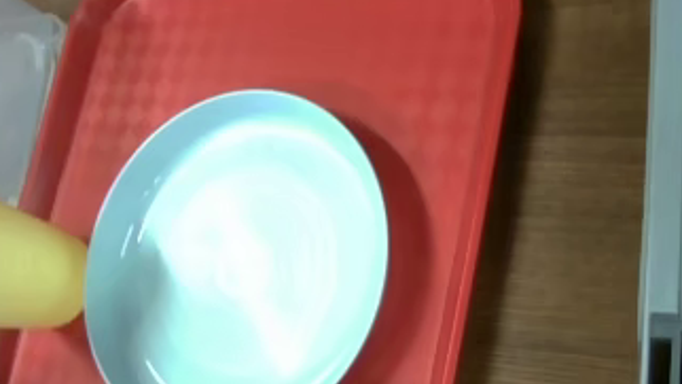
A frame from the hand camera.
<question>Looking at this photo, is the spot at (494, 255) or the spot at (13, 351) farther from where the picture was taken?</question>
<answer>spot at (13, 351)</answer>
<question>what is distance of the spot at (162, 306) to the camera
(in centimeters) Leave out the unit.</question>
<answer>39</answer>
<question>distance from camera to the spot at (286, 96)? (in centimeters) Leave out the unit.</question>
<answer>37</answer>
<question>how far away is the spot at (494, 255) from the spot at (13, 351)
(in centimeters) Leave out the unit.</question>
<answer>31</answer>
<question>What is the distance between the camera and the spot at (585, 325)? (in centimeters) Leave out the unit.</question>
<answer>29</answer>
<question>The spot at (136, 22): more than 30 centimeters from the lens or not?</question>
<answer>Yes</answer>
